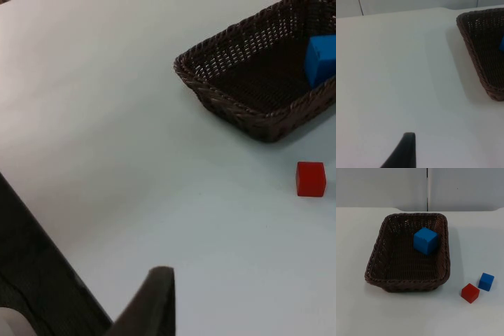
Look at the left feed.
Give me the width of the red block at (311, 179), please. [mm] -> The red block at (311, 179) measures 31mm across.
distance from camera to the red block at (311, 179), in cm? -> The red block at (311, 179) has a depth from the camera of 47.5cm.
